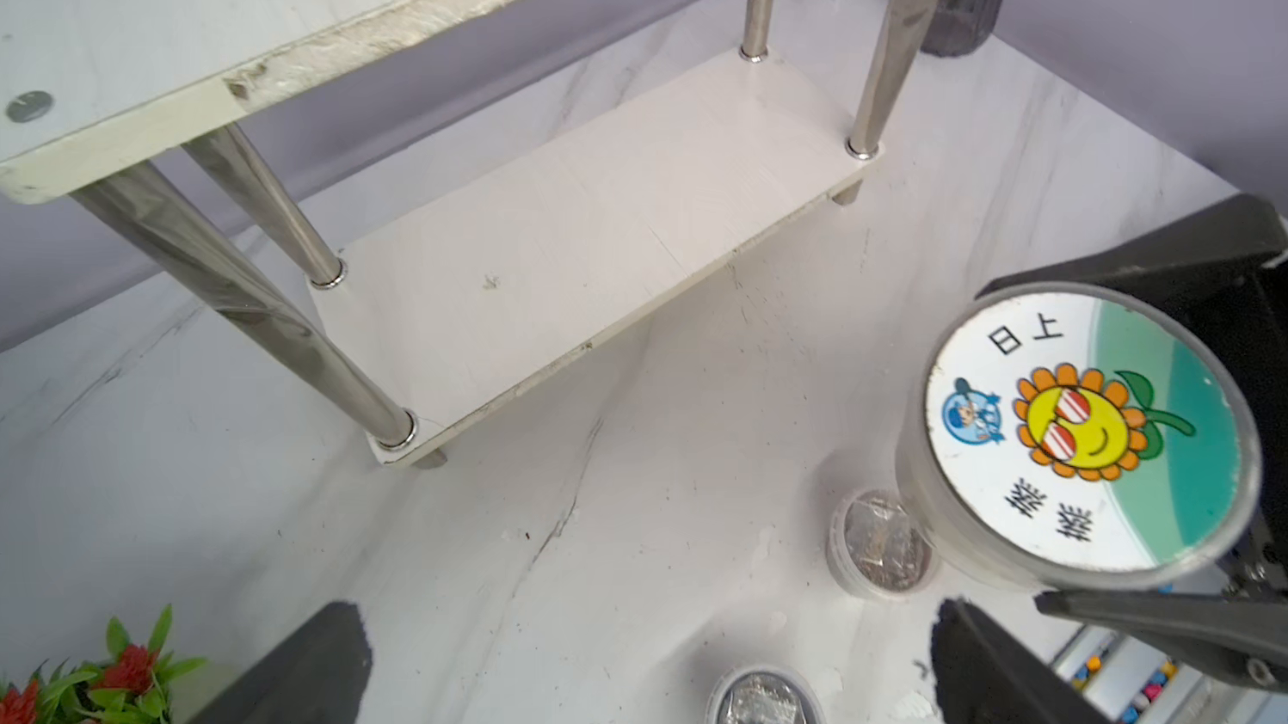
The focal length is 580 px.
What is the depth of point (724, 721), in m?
0.33
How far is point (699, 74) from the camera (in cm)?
60.0
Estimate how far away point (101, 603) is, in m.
0.43
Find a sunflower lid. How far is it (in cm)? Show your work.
Location: (1091, 424)
Edge pixels: (1086, 569), (1097, 288)
Span in pixels = √((1097 − 1086)² + (569 − 288)²) = 281 px
True span ≈ 7.7 cm
Depth = focal length × true span / span in pixels = 580 × 7.7 / 281 = 15.9 cm
